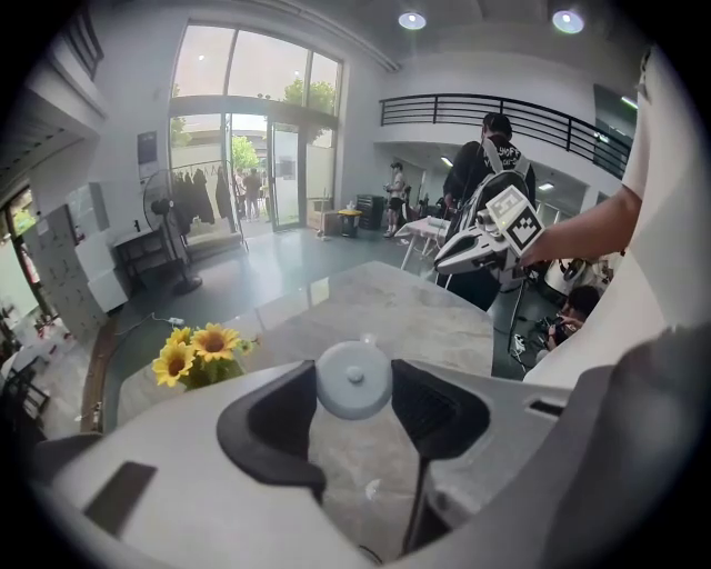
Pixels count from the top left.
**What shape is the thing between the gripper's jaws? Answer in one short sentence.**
It is round.

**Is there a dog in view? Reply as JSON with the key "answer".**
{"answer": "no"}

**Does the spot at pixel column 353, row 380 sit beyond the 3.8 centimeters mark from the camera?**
Yes.

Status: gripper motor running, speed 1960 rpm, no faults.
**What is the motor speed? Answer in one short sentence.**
The motor speed is 1960 rpm.

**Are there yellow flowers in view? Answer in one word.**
Yes

